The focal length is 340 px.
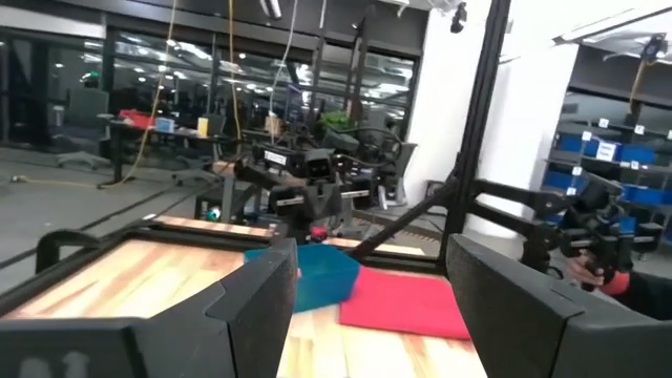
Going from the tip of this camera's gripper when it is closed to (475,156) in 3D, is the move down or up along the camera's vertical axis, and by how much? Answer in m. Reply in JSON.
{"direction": "up", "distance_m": 0.101}

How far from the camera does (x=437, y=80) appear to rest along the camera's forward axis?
4.392 m

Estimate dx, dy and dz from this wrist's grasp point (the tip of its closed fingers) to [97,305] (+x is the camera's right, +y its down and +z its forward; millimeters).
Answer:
(-364, 146, 382)

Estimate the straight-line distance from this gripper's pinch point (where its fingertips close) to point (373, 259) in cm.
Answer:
71.3

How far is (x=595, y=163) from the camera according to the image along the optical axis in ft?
13.370

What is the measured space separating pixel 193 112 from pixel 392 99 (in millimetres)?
2600

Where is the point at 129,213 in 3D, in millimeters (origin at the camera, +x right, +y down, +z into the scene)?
(-1949, 199, 3133)

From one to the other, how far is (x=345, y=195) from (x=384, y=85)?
4251mm

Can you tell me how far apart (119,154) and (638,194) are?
20.484 ft

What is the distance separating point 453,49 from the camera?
4.317 m

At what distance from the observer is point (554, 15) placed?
3321mm

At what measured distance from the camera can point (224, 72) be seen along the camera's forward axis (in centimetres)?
427.0

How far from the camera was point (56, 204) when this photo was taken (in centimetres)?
310.7

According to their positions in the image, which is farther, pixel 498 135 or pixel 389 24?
pixel 389 24

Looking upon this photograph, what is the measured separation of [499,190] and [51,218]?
336.9cm

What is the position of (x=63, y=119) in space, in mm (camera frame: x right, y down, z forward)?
(-3453, -914, 4205)

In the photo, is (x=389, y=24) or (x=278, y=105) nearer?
(x=278, y=105)

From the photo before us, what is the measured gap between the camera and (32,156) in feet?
13.893

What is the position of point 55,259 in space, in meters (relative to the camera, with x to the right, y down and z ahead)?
(-0.517, 0.123, 0.611)

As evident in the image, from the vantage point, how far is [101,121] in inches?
166.12

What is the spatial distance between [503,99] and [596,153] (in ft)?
4.586

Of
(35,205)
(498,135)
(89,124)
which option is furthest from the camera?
(89,124)

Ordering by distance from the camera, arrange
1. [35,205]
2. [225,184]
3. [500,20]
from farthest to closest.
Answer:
[35,205] > [225,184] > [500,20]

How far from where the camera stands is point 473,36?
426.2 cm

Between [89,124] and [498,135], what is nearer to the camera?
[498,135]

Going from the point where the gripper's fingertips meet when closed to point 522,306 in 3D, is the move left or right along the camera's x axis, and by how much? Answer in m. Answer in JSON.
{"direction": "right", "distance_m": 0.027}

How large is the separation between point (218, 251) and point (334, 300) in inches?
12.05
